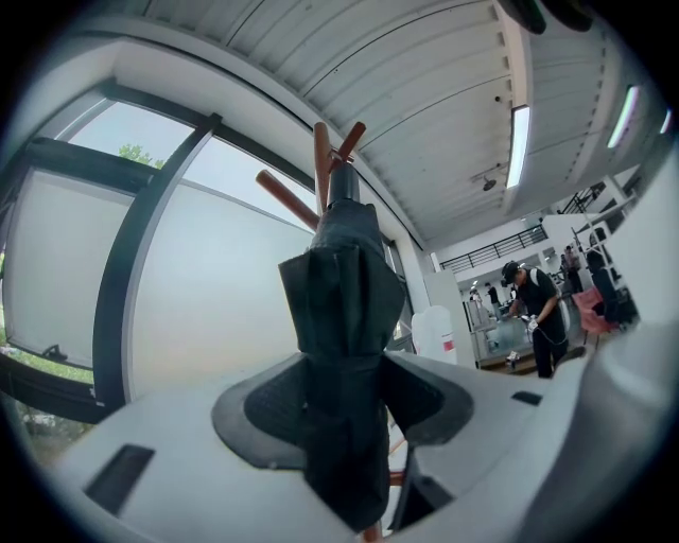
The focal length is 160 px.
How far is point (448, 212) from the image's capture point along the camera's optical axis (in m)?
2.412

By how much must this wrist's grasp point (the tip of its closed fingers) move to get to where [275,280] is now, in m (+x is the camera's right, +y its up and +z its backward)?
(-0.361, 0.008, -0.705)

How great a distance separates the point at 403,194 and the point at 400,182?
243 mm

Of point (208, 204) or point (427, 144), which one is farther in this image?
point (427, 144)

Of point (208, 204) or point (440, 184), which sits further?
point (440, 184)

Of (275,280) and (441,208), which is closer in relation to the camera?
(275,280)

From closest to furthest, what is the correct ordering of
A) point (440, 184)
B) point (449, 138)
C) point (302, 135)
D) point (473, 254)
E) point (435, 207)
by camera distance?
point (302, 135) < point (449, 138) < point (440, 184) < point (435, 207) < point (473, 254)

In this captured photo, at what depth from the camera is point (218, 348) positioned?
19.69 inches

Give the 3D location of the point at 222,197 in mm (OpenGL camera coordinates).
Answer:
(-636, 398, -692)

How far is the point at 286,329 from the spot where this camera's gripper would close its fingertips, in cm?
76.2

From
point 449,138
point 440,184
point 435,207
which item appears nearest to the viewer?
point 449,138

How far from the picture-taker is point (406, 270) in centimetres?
236.3

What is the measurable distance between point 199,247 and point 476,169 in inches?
114.93

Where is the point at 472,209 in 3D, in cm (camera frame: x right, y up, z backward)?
(238.3, 114.2, -231.9)

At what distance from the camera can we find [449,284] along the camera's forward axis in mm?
1925

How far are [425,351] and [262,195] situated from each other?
1.456 m

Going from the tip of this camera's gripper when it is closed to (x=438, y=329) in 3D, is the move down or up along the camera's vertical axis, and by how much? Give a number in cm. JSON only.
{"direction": "down", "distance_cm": 30.7}

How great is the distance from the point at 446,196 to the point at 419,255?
1.089 meters

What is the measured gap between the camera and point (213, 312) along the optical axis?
1.757ft

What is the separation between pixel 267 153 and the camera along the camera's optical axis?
1013 millimetres

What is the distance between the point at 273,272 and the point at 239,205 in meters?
0.429

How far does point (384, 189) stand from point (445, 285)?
1.493m

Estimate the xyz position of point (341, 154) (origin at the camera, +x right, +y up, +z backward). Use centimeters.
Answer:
(-0.1, 15.6, -18.4)

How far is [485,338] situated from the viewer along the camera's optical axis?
5.622 ft

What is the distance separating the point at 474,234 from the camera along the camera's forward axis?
2.592 metres

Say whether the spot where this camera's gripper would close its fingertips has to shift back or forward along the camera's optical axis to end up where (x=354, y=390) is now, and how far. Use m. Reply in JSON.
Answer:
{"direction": "back", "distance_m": 0.022}

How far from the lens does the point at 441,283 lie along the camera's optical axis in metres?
1.993
